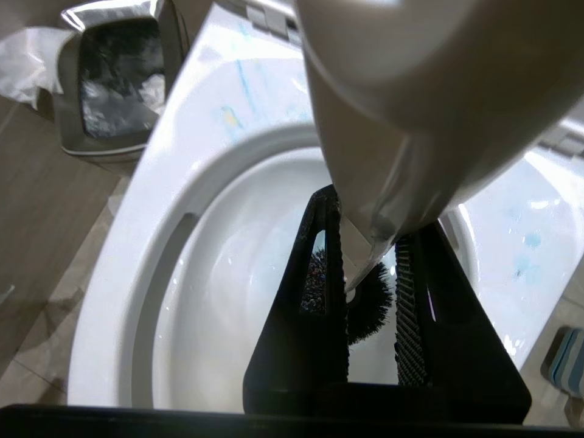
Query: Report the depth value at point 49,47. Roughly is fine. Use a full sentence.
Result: The depth at point 49,47 is 53 cm.
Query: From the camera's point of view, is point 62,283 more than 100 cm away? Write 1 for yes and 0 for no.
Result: 0
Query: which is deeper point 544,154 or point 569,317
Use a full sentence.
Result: Between point 544,154 and point 569,317, the more distant from the lens is point 569,317.
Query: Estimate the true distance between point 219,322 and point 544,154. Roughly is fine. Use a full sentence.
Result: In the real scene, point 219,322 and point 544,154 are separated by 38 cm, point to point.
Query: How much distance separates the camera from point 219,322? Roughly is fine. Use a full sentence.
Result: Seen from the camera, point 219,322 lies at a depth of 47 cm.
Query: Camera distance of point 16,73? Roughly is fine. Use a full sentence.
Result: Along the camera's viewing axis, point 16,73 is 55 cm out.
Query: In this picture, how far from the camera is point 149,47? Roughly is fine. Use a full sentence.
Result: In camera coordinates, point 149,47 has a depth of 62 cm.
